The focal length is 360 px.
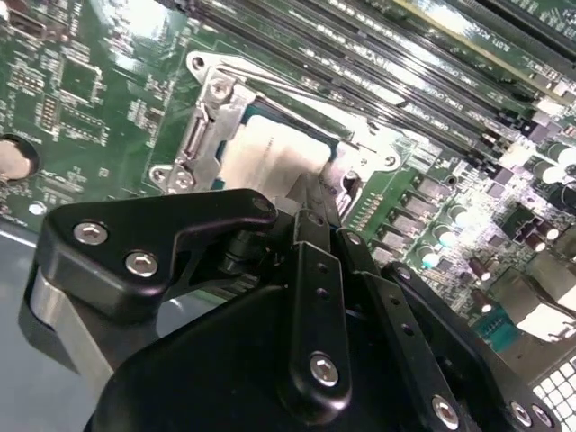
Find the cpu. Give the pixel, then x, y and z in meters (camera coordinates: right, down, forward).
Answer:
[265,157], at (-0.009, -0.025, 0.160)

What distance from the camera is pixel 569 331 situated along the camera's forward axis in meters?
0.172

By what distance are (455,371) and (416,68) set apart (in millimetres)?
114

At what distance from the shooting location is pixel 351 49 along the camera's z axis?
0.471 ft

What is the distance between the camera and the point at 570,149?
15.3cm

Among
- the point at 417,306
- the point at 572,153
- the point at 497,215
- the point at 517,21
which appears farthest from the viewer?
the point at 497,215

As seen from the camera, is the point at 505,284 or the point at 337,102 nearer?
the point at 337,102

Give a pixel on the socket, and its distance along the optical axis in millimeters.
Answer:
(211, 118), 157 millimeters

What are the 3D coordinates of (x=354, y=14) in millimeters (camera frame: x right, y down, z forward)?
(26, -77, 138)

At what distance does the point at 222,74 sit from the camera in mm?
148

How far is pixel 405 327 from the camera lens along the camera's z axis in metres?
0.089

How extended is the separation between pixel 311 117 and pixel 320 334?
107 mm

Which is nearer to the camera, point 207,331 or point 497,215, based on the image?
point 207,331

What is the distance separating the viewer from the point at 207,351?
66mm

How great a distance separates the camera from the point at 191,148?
0.162 m

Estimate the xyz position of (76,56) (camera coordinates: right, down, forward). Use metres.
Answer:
(-0.090, -0.067, 0.151)

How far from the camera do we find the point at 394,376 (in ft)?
0.248

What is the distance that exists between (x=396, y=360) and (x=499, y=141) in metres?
0.115

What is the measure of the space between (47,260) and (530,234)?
0.198 metres
